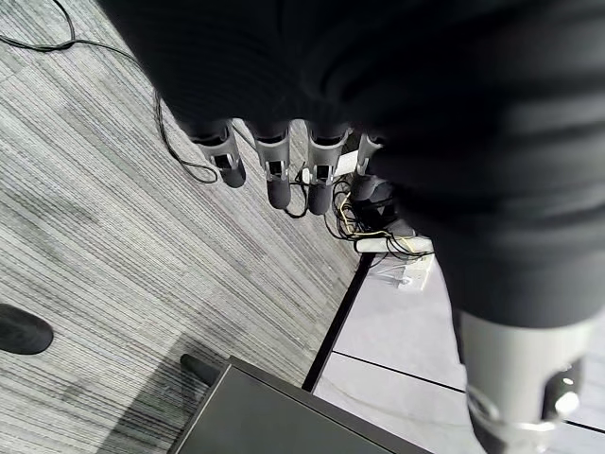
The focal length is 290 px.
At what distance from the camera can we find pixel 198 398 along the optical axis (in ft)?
2.432

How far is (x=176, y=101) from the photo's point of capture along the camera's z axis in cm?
6.7

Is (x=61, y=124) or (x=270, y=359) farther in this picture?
(x=270, y=359)

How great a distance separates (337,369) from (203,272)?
19.12 inches

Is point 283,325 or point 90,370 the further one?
point 283,325

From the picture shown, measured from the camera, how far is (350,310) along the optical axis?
100.1 centimetres

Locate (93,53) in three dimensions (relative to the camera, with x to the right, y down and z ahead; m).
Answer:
(-0.426, -0.378, 0.579)

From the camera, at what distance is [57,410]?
1.792 ft

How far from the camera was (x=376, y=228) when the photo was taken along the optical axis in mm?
1049

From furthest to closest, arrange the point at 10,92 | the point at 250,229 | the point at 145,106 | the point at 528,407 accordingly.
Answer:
the point at 250,229, the point at 145,106, the point at 10,92, the point at 528,407

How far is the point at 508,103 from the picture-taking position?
0.039 m

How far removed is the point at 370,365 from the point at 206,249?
55.6 cm

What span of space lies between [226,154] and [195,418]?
0.499 meters

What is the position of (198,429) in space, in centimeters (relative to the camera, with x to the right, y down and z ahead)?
(-17.2, 29.0, 46.3)

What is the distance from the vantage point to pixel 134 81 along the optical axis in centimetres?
63.1

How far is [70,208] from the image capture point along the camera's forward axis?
0.561 metres

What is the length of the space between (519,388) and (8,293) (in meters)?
0.712

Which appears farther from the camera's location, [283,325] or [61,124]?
[283,325]

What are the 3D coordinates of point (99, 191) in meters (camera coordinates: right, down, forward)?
(-0.420, -0.107, 0.593)

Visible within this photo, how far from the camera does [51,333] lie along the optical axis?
0.530m

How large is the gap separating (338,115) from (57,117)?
2.314 feet

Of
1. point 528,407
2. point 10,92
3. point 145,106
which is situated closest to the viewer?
point 528,407

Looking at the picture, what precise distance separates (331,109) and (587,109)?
4.2 centimetres
